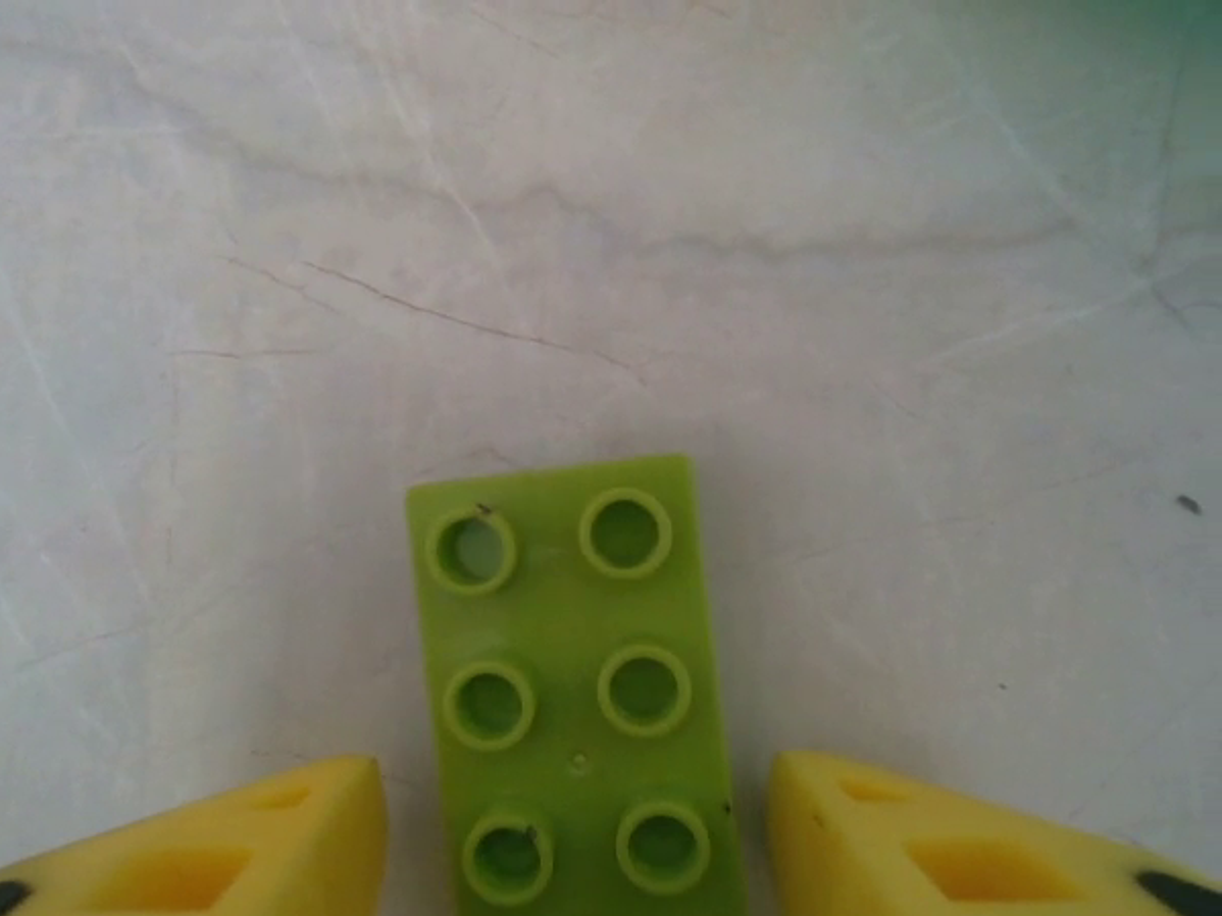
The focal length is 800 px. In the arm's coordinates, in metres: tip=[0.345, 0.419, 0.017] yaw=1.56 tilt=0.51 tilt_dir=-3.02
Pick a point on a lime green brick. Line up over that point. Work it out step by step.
Lime green brick: pixel (557, 576)
Going straight down, the gripper lands at: (572, 794)
Error right in the image ~ 0.000 m
Error up in the image ~ 0.026 m
Image right, in the arm's axes = (cos(yaw), sin(yaw)) = (cos(1.56), sin(1.56)) = (0.011, 1.000)
Image up, in the arm's axes = (-sin(yaw), cos(yaw)) = (-1.000, 0.011)
Move = error right * image right + error up * image up = 0.000 * (0.011, 1.000) + 0.026 * (-1.000, 0.011) = (-0.026, 0.000) m
Goal = tip + move = (0.345, 0.419) + (-0.026, 0.000) = (0.319, 0.419) m
Distance to move = sqrt((-0.026)**2 + 0.000**2) = 0.026 m
Already lined up (within 0.02 m)? 0.026 >= 0.02, so no
